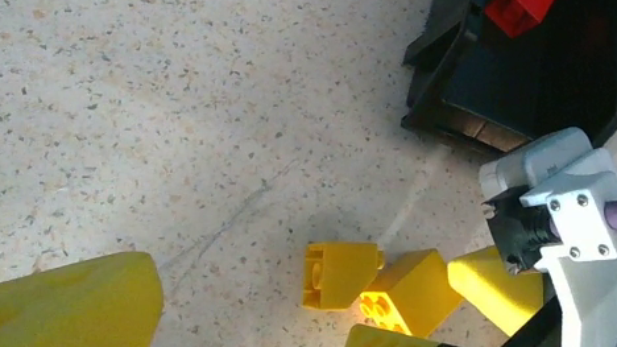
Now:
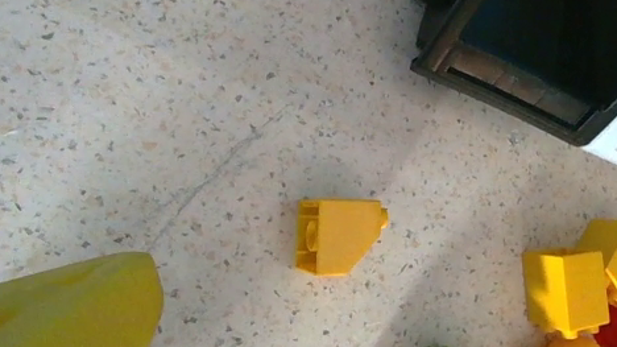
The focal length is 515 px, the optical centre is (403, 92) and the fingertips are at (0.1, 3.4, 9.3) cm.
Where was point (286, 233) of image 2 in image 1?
[293, 274]
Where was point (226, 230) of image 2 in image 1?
[240, 272]
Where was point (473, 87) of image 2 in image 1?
[458, 140]
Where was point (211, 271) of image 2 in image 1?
[228, 309]
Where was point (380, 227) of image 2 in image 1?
[377, 268]
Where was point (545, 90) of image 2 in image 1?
[522, 141]
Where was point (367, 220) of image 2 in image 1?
[365, 261]
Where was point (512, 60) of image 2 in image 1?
[491, 115]
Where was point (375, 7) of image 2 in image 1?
[369, 72]
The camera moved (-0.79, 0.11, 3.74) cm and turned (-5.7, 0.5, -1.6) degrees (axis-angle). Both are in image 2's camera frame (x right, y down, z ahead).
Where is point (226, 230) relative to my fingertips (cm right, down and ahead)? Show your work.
Same point in image 1: (240, 272)
Lens distortion: small
With the camera's turn undone = (240, 272) rotated by (5.7, -0.5, 1.6) degrees = (236, 212)
Parallax in y = 212 − 230 = -18 px
Pixels from centre = 212 − 92 = 120 px
Depth = (focal length × move down − pixels from centre × move ahead) ÷ parallax = (515 × 0.11 − 120 × 3.74) ÷ (-18) = (56.65 − 448.8) ÷ (-18) = -392.15 ÷ (-18) = 21.8 cm
Right of the camera = (x − centre x) × depth ÷ focal length = (226 − 403) × 21.8 ÷ 515 = -7.5 cm
Down from the camera = (y − centre y) × depth ÷ focal length = (230 − 92) × 21.8 ÷ 515 = 5.8 cm
Offset = (right, down, depth) − fingertips = (-7.5, 5.8, 21.8) − (0.1, 3.4, 9.3) = (-7.6, 2.4, 12.5) cm
If I closed now, would that point be between the fingertips? no
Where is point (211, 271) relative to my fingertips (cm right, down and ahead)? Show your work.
Same point in image 1: (228, 309)
Lens distortion: small
With the camera's turn undone = (228, 309) rotated by (5.7, -0.5, 1.6) degrees = (224, 247)
Parallax in y = 247 − 271 = -24 px
Pixels from centre = 247 − 92 = 155 px
Depth = (focal length × move down − pixels from centre × move ahead) ÷ parallax = (515 × 0.11 − 155 × 3.74) ÷ (-24) = (56.65 − 579.7) ÷ (-24) = -523.05 ÷ (-24) = 21.8 cm
Right of the camera = (x − centre x) × depth ÷ focal length = (211 − 403) × 21.8 ÷ 515 = -8.1 cm
Down from the camera = (y − centre y) × depth ÷ focal length = (271 − 92) × 21.8 ÷ 515 = 7.6 cm
Offset = (right, down, depth) − fingertips = (-8.1, 7.6, 21.8) − (0.1, 3.4, 9.3) = (-8.2, 4.2, 12.5) cm
If I closed now, would that point be between the fingertips? no
